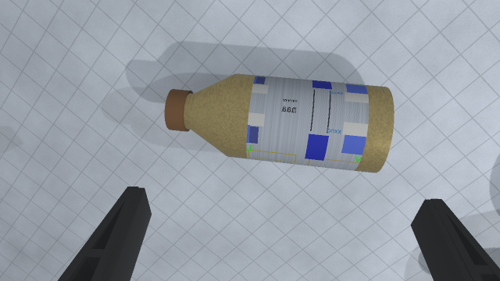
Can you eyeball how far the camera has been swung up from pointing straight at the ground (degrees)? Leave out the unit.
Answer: 21
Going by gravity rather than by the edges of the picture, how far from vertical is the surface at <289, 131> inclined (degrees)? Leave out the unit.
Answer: 85
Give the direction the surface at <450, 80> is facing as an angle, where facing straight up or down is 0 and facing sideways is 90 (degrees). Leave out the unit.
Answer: 0
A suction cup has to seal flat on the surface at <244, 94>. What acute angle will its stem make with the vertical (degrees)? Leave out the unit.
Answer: 46
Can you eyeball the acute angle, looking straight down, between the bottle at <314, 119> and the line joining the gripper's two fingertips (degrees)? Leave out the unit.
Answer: 2
